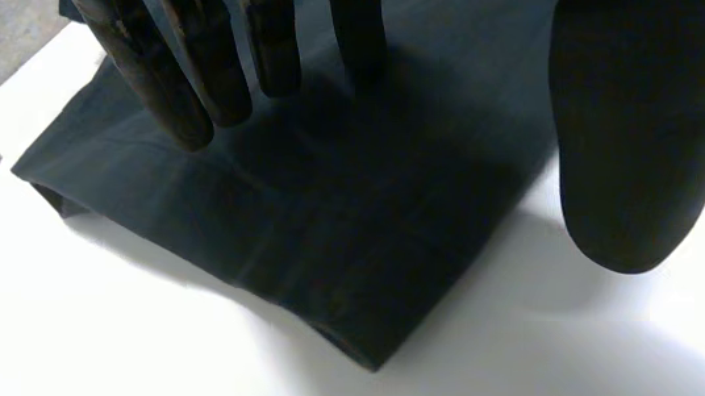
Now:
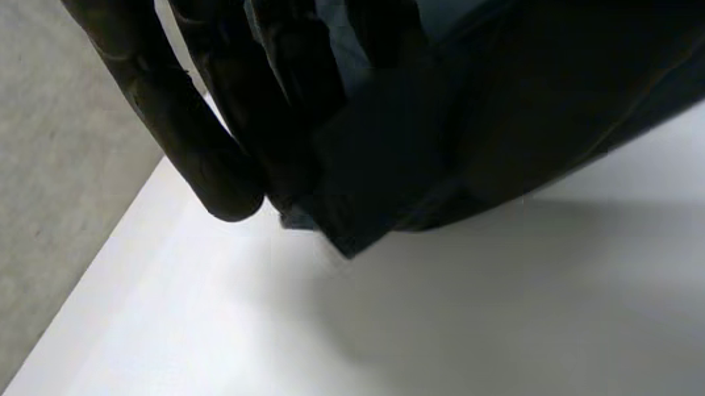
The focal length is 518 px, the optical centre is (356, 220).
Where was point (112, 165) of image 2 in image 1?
out of view
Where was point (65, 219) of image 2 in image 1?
[11, 22]
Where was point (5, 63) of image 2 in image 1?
out of view
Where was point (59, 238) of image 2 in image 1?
[5, 35]
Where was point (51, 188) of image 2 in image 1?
out of view
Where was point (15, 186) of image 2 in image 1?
out of view
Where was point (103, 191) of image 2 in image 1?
[45, 9]
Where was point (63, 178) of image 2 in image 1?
out of view
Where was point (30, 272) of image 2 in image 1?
out of view
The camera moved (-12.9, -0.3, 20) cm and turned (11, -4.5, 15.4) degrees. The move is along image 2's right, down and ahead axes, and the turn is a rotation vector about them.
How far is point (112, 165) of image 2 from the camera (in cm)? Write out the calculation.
Match in image 1: out of view, so can't triangulate
Estimated depth ≈ 48.4 cm
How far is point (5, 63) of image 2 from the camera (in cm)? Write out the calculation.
Match in image 1: out of view, so can't triangulate
Estimated depth ≈ 42.8 cm
